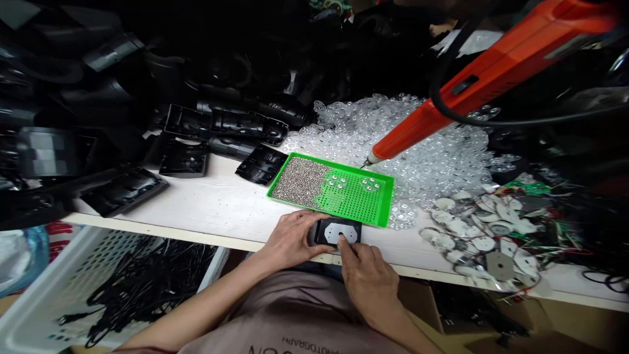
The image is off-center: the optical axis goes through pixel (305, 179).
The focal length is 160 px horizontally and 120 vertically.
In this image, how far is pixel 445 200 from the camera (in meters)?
0.333

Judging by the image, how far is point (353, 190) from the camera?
0.353 metres

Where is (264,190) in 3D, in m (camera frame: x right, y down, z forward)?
(-0.092, 0.034, 0.351)

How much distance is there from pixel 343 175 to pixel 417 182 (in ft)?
0.530

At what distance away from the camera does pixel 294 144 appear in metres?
0.392

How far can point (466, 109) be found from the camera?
0.372 ft

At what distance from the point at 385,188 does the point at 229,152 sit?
1.218 feet

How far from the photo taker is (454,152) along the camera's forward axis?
37.0 cm

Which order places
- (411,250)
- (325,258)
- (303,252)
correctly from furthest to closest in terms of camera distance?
1. (411,250)
2. (325,258)
3. (303,252)

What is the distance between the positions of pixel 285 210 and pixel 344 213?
4.95 inches

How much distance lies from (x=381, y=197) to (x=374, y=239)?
121 mm

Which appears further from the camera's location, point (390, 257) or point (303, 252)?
point (390, 257)

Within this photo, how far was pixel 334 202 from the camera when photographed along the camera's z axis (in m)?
0.338

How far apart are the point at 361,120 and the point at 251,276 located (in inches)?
17.85

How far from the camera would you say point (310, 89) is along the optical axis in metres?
0.370

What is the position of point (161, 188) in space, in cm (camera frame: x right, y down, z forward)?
(-28.9, 2.4, 31.3)

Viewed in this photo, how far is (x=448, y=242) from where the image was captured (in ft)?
1.010

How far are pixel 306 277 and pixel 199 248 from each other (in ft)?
1.645

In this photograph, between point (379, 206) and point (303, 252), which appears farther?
point (379, 206)

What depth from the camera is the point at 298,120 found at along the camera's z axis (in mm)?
380

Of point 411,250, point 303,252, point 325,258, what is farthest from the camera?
point 411,250

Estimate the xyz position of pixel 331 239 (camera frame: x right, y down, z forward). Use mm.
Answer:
(47, 145, 283)

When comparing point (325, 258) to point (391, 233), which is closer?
point (325, 258)
